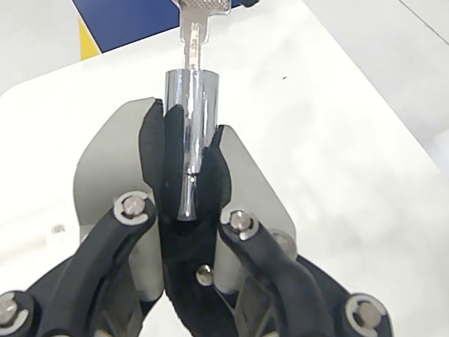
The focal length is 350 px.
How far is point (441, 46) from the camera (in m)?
1.243
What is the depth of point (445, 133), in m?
0.717
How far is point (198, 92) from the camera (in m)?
0.118
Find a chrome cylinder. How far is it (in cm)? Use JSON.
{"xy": [195, 89], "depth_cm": 11.8}
